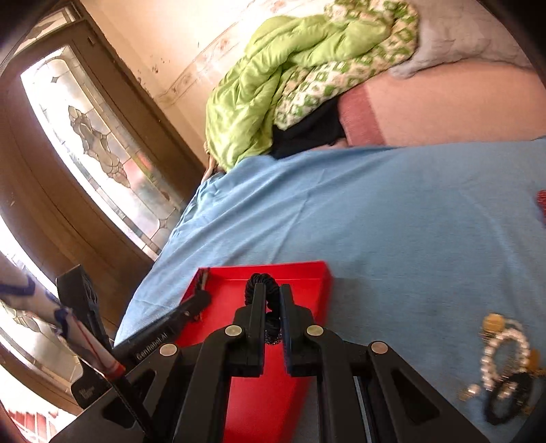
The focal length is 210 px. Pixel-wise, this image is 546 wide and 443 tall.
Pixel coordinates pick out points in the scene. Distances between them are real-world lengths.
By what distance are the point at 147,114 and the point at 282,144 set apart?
2.747 ft

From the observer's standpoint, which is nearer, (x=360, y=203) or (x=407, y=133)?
(x=360, y=203)

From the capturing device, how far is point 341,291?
9.50 inches

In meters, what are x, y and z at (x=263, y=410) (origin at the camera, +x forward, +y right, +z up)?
(0.167, -0.006, -0.190)

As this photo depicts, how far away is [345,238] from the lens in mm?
297

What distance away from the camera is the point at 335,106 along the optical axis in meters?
0.472

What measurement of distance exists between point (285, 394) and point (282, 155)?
22.81 inches

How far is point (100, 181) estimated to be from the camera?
711 millimetres

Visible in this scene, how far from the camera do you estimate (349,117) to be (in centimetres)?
45.7

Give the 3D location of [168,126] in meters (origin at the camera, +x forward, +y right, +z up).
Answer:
(0.955, -0.564, 0.608)

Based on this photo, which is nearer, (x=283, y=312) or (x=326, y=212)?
(x=283, y=312)

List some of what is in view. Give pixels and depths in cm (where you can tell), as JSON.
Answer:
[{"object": "blue sheet", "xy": [375, 204], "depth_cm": 31.0}, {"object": "pearl bracelet", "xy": [502, 354]}, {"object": "hair clip", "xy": [204, 278], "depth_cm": 36.0}, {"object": "black scrunchie", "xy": [263, 278]}, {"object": "red tray", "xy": [307, 283], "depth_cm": 27.2}]

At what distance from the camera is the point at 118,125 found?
742 mm

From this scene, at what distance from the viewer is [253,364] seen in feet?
0.222

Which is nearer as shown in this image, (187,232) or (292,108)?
(292,108)

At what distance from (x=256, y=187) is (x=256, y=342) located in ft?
1.525

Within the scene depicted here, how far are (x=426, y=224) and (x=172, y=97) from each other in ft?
4.242

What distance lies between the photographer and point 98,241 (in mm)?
699
